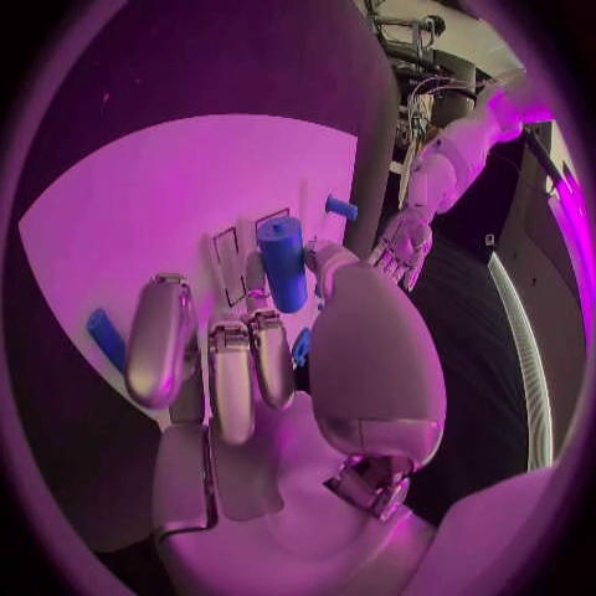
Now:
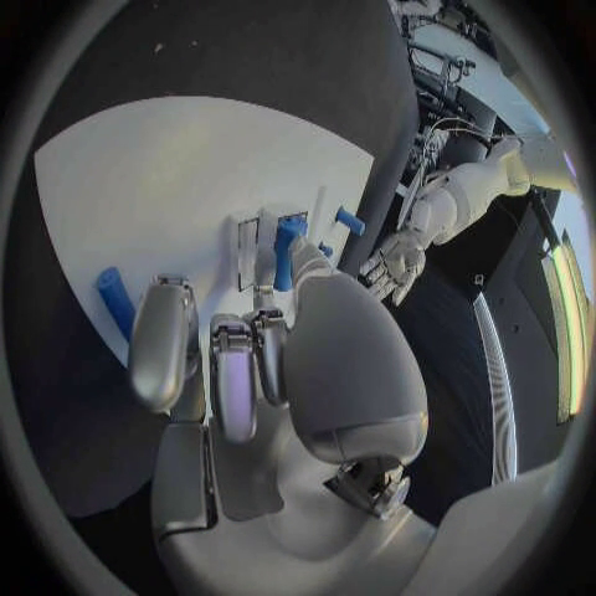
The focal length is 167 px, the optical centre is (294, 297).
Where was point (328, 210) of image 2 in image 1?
[315, 203]
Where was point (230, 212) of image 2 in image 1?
[205, 229]
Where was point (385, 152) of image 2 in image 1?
[367, 129]
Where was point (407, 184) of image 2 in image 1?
[401, 160]
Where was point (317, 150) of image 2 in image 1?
[289, 144]
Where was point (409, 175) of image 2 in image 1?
[401, 151]
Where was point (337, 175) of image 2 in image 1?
[318, 165]
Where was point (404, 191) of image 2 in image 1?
[398, 168]
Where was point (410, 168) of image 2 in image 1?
[401, 143]
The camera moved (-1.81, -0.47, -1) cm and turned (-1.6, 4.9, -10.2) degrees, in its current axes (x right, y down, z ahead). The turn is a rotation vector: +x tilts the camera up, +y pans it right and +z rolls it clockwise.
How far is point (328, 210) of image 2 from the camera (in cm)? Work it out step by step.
Same point in image 1: (315, 203)
Lens distortion: too large to triangulate
Estimated depth ≈ 21.0 cm
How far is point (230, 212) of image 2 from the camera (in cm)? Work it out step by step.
Same point in image 1: (205, 229)
Lens distortion: too large to triangulate
Estimated depth ≈ 11.2 cm
